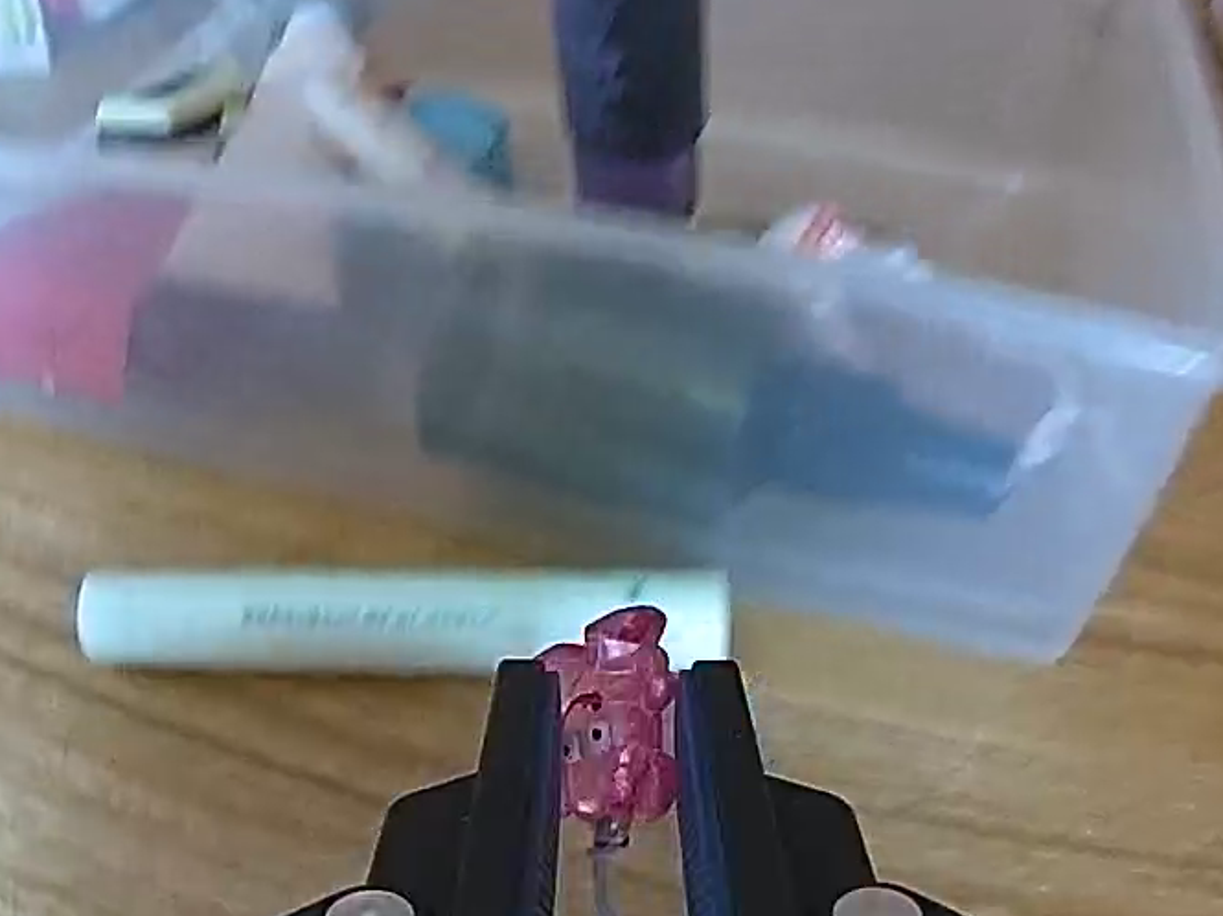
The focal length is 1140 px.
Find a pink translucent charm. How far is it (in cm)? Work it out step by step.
Pixel: (618, 681)
Endpoints: (601, 618), (632, 833)
Size in the image = sqrt((632 - 601)^2 + (833 - 618)^2) = 217 px
Physical size: about 2.5 cm
Depth = focal length * physical size / size in the image = 1140 * 2.5 / 217 = 13.1 cm
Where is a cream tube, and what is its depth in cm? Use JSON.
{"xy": [363, 624], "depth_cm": 17.2}
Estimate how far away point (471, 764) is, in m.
0.169
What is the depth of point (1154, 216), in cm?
17.5
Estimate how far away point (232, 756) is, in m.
0.170
